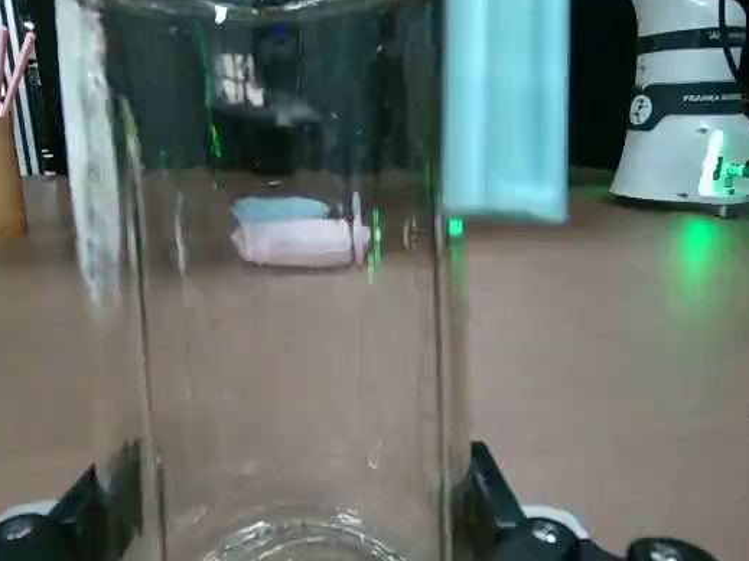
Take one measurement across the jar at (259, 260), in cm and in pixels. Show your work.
True size ≈ 7.6 cm
Edge pixels: (82, 276), (460, 243)
Size in the image = √((460 - 82)² + (276 - 243)²) = 379 px
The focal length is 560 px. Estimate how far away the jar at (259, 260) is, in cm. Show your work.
Distance = focal length · true size / size in the image = 560 · 7.6 / 379 = 11.2 cm
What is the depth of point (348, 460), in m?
0.107
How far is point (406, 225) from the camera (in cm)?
10.5
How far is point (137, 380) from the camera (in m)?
0.104
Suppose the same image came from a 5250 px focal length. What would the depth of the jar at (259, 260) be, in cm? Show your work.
Distance = focal length · true size / size in the image = 5250 · 7.6 / 379 = 105.3 cm
